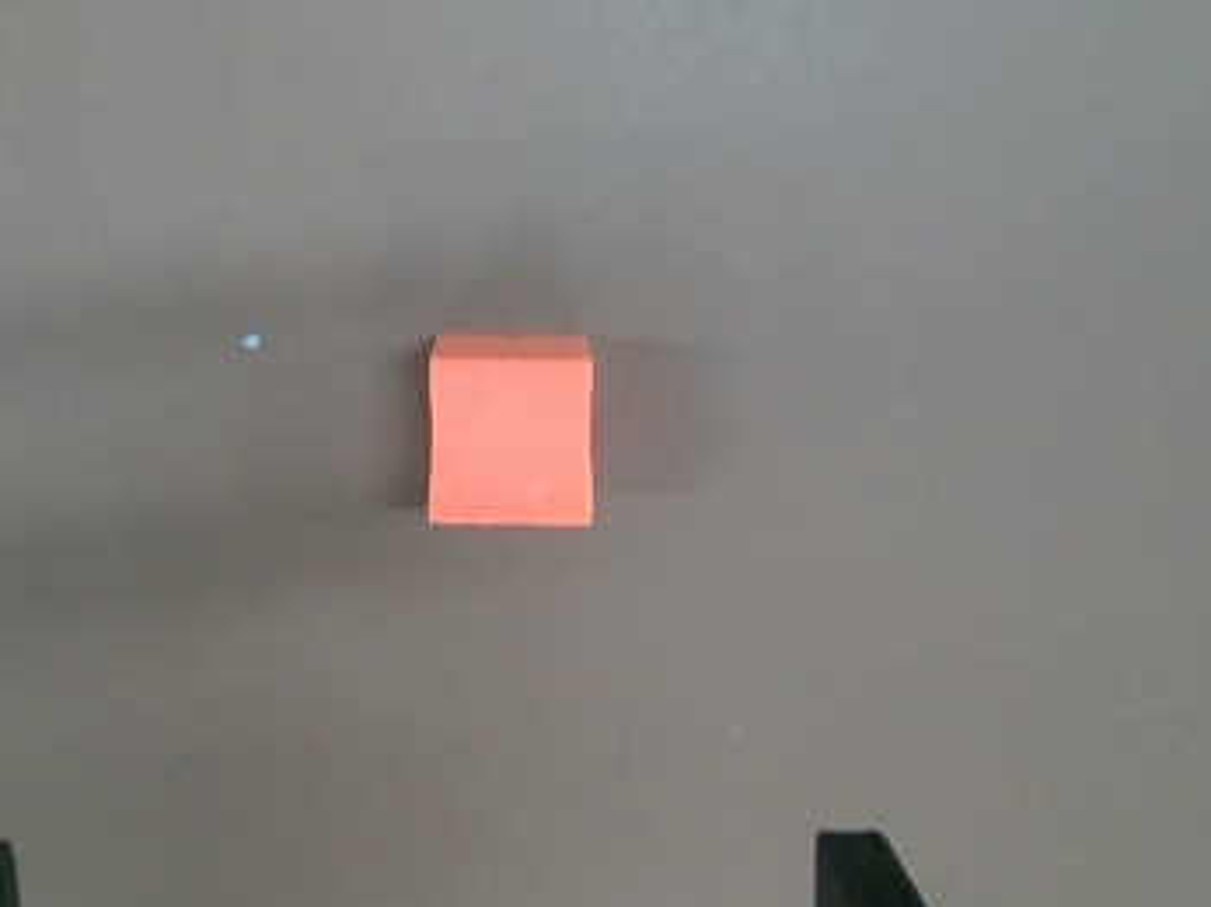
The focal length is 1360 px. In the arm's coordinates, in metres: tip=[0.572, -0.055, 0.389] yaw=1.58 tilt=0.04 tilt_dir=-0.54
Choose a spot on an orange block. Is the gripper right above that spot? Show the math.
Orange block: at (511, 395)
Where the gripper would land: (488, 394)
Offset right in the image ≈ 0.009 m
Offset up in the image ≈ -0.001 m
Image right, in the arm's axes = (cos(yaw), sin(yaw)) = (cos(1.58), sin(1.58)) = (-0.009, 1.000)
Image up, in the arm's axes = (-sin(yaw), cos(yaw)) = (-1.000, -0.009)
Move = offset right × image right + offset up × image up = 0.009 × (-0.009, 1.000) + (-0.001) × (-1.000, -0.009) = (0.001, 0.009) m
New position = tip + move = (0.572, -0.055) + (0.001, 0.009) = (0.573, -0.046) m
Distance to move = √(0.001² + 0.009²) = 0.009 m
Lined up (within 0.02 m)? 0.009 < 0.02, so yes
